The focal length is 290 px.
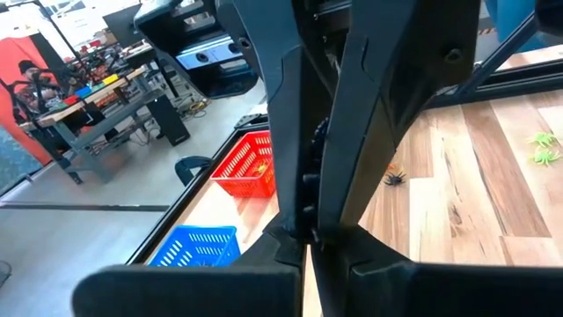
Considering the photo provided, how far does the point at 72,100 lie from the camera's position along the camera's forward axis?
115.87 inches

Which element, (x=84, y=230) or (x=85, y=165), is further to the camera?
(x=85, y=165)

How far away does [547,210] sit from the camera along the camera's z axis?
0.308 meters

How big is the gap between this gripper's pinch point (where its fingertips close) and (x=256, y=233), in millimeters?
346

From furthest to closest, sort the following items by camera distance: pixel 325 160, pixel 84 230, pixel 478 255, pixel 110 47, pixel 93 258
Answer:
1. pixel 110 47
2. pixel 84 230
3. pixel 93 258
4. pixel 478 255
5. pixel 325 160

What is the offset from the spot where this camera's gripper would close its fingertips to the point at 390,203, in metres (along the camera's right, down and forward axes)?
(0.138, 0.041, 0.285)

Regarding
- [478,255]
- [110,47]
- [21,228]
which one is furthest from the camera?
[110,47]

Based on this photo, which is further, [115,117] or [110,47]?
[110,47]

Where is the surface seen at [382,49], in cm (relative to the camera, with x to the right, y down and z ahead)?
(2.3, -2.6, 6.6)

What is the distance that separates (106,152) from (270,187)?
4212 millimetres

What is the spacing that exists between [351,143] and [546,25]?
91mm

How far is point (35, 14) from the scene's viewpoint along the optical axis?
3343 millimetres

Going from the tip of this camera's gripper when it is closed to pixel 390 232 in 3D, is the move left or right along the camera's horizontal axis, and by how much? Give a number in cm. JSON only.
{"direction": "right", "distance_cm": 12.4}

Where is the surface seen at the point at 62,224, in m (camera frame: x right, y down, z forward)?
(-2.076, 0.602, 2.643)

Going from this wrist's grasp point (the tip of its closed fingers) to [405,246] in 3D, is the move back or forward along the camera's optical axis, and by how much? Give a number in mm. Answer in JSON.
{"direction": "forward", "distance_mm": 225}

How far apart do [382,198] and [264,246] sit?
0.372m

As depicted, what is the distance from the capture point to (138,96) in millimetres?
3554

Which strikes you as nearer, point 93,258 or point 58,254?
point 93,258

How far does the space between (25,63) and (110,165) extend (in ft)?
4.614

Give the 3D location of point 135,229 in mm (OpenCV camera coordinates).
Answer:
(-1122, 522, 2156)

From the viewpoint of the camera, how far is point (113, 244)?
82.27 inches

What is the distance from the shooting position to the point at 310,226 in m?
0.081

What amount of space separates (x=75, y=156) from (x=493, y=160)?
3896mm

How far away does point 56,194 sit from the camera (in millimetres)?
3337

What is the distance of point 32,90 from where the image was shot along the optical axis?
3.058m

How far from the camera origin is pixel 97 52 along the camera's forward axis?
11.519 feet

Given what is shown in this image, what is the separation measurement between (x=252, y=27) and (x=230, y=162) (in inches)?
18.93
